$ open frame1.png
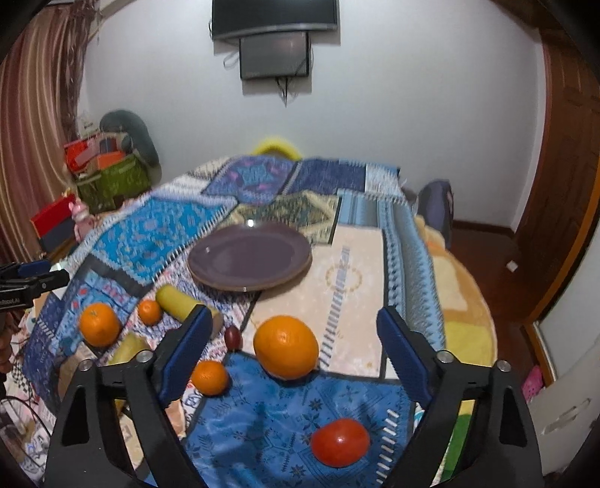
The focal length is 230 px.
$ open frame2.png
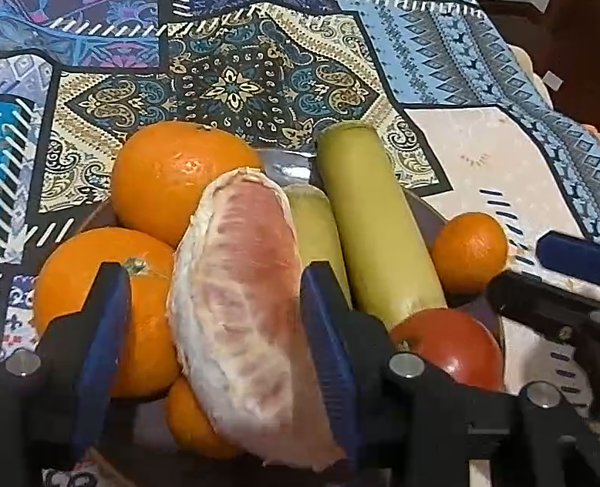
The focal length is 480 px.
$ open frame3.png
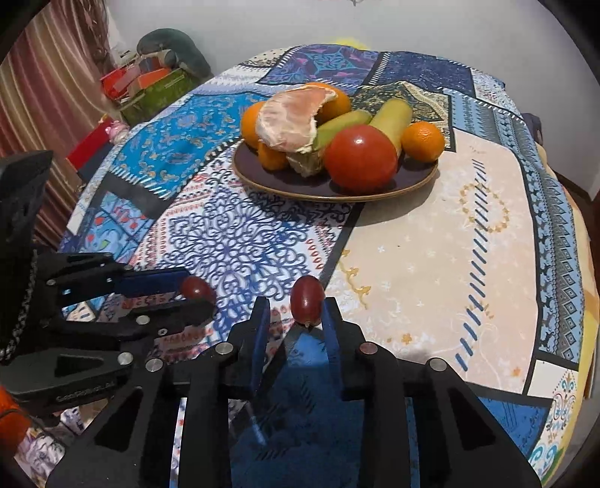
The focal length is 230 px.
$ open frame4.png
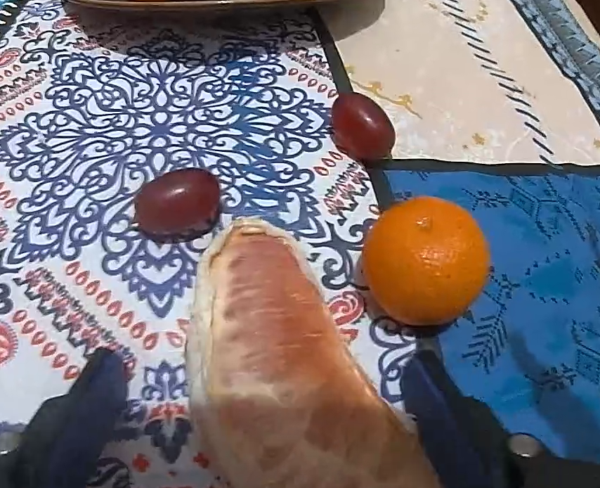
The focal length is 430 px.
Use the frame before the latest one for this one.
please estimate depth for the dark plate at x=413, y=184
14.1 centimeters
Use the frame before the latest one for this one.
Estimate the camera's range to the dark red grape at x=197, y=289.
14.2 centimeters
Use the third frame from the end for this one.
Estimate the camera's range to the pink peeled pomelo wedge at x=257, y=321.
13.3 centimeters
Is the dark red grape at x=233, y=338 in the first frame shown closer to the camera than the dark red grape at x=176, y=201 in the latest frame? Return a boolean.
false
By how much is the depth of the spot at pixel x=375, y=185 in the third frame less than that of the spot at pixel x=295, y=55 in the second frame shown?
18.1 centimeters
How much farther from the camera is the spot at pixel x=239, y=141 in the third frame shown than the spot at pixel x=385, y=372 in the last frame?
13.9 centimeters
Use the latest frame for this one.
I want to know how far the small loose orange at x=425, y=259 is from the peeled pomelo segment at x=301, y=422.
5.2 centimeters
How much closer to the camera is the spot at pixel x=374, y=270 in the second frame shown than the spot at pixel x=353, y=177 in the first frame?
39.2 centimeters
